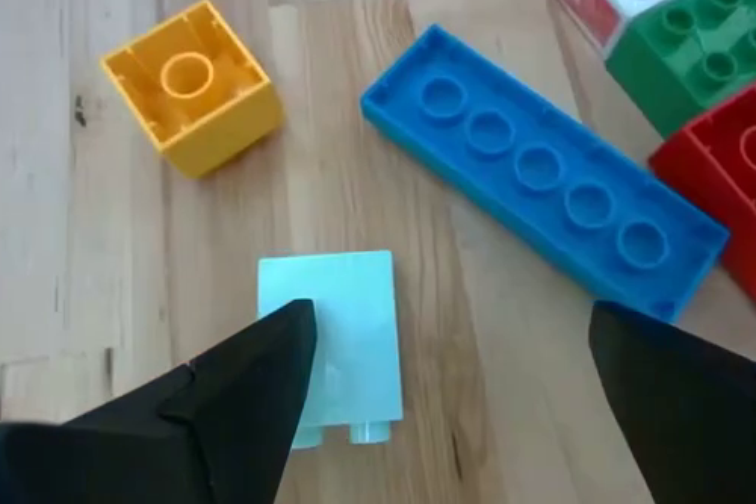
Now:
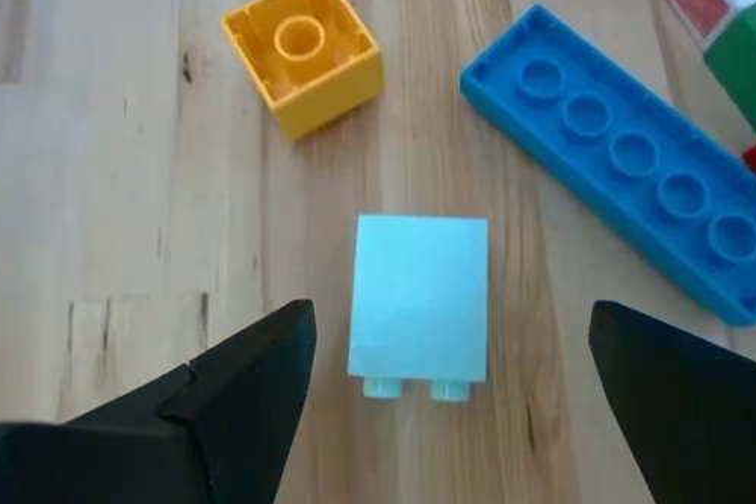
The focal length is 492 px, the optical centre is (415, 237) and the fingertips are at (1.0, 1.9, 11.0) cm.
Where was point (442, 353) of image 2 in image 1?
[357, 396]
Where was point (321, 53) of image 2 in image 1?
[209, 89]
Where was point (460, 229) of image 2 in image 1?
[367, 261]
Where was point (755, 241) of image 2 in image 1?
[662, 246]
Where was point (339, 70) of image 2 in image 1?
[228, 106]
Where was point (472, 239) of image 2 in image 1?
[380, 272]
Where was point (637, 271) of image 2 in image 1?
[552, 285]
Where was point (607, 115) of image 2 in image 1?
[510, 130]
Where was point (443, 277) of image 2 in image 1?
[353, 313]
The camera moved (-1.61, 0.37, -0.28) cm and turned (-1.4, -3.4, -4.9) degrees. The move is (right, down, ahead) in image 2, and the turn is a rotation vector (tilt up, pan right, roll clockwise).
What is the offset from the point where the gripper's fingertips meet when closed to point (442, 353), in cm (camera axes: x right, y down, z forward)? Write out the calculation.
Same point in image 1: (357, 396)
Lens distortion: small
Corrected for the turn = (357, 396) rotated by (1.4, 3.4, 4.9) degrees = (374, 378)
Parallax in x = 374 - 442 = -68 px
Pixels from centre = 374 - 415 = -41 px
Depth = (focal length · move right - pixels from centre · move ahead) / parallax = (492 · (-1.61) - (-41) · (-0.28)) / (-68) = (-792.12 - 11.48) / (-68) = -803.6 / (-68) = 11.8 cm
Right of the camera = (x - centre x) · depth / focal length = (442 - 415) · 11.8 / 492 = 0.6 cm
Down from the camera = (y - centre y) · depth / focal length = (353 - 237) · 11.8 / 492 = 2.8 cm
Offset = (right, down, depth) - fingertips = (0.6, 2.8, 11.8) - (1.0, 1.9, 11.0) = (-0.4, 0.9, 0.8) cm
Between the fingers? maybe
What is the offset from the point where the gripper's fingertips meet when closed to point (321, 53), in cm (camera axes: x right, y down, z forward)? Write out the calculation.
Same point in image 1: (209, 89)
Lens distortion: small
Corrected for the turn = (209, 89) rotated by (1.4, 3.4, 4.9) degrees = (255, 64)
Parallax in x = 255 - 321 = -66 px
Pixels from centre = 255 - 415 = -160 px
Depth = (focal length · move right - pixels from centre · move ahead) / parallax = (492 · (-1.61) - (-160) · (-0.28)) / (-66) = (-792.12 - 44.8) / (-66) = -836.92 / (-66) = 12.7 cm
Right of the camera = (x - centre x) · depth / focal length = (321 - 415) · 12.7 / 492 = -2.4 cm
Down from the camera = (y - centre y) · depth / focal length = (53 - 237) · 12.7 / 492 = -4.7 cm
Offset = (right, down, depth) - fingertips = (-2.4, -4.7, 12.7) - (1.0, 1.9, 11.0) = (-3.4, -6.6, 1.7) cm
Between the fingers? no
